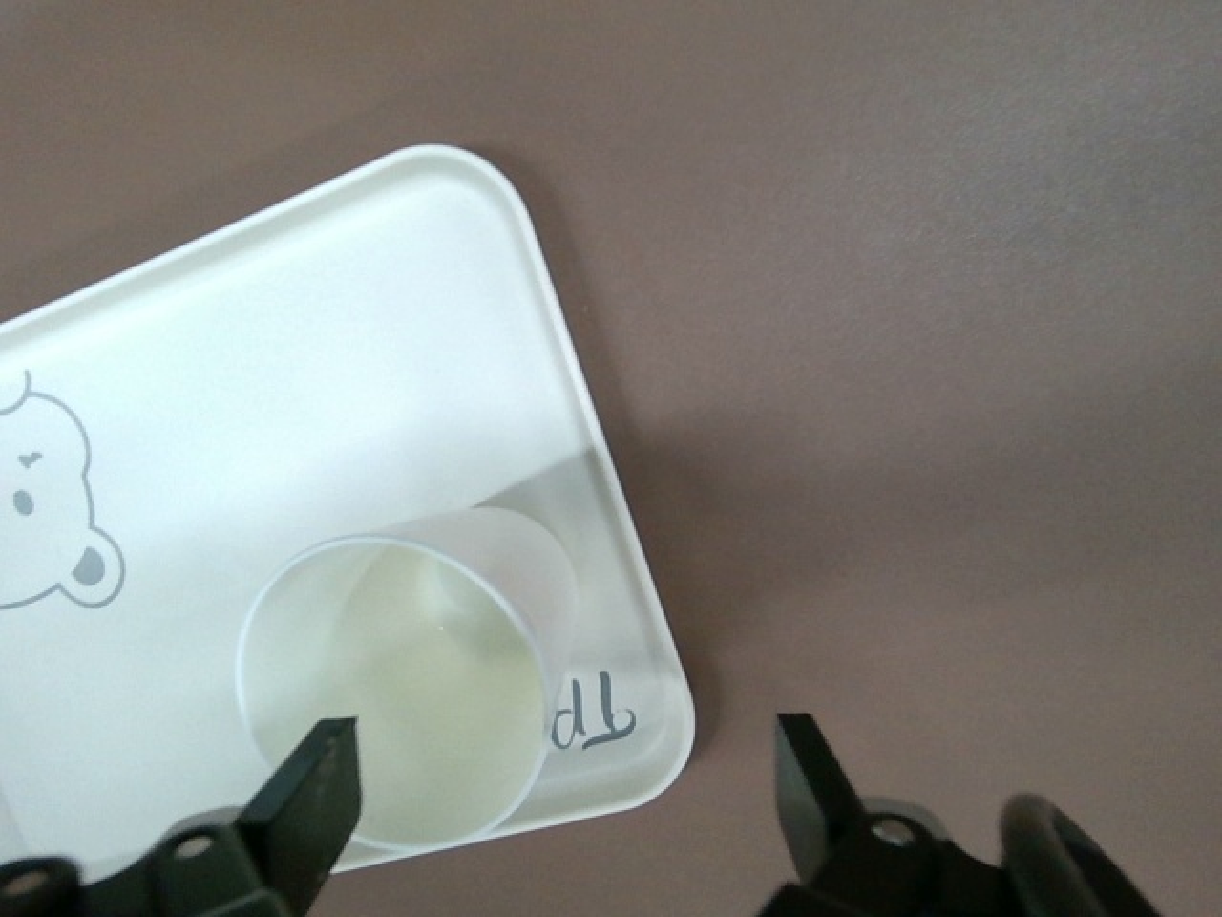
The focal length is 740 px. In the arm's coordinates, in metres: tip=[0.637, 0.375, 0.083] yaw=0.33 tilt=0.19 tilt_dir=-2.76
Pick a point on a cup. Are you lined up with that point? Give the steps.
Cup: pixel (426, 629)
Going straight down, the gripper lands at: (625, 612)
Gap right in the image ≈ -0.065 m
Gap up in the image ≈ -0.005 m
Image right, in the arm's axes = (cos(yaw), sin(yaw)) = (cos(0.33), sin(0.33)) = (0.946, 0.324)
Image up, in the arm's axes = (-sin(yaw), cos(yaw)) = (-0.324, 0.946)
Move = gap right × image right + gap up × image up = -0.065 × (0.946, 0.324) + (-0.005) × (-0.324, 0.946) = (-0.060, -0.026) m
Goal = tip + move = (0.637, 0.375) + (-0.060, -0.026) = (0.577, 0.349) m
Length of the move = √((-0.060)² + (-0.026)²) = 0.065 m
Lined up (within 0.02 m)? 0.065 ≥ 0.02, so no
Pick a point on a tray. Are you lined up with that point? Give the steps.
Tray: pixel (350, 362)
Going straight down, the gripper lands at: (625, 612)
Gap right in the image ≈ -0.091 m
Gap up in the image ≈ 0.083 m
Image right, in the arm's axes = (cos(yaw), sin(yaw)) = (cos(0.33), sin(0.33)) = (0.946, 0.324)
Image up, in the arm's axes = (-sin(yaw), cos(yaw)) = (-0.324, 0.946)
Move = gap right × image right + gap up × image up = -0.091 × (0.946, 0.324) + 0.083 × (-0.324, 0.946) = (-0.113, 0.049) m
Goal = tip + move = (0.637, 0.375) + (-0.113, 0.049) = (0.524, 0.424) m
Length of the move = √((-0.113)² + 0.049²) = 0.123 m
Lined up (within 0.02 m)? 0.123 ≥ 0.02, so no
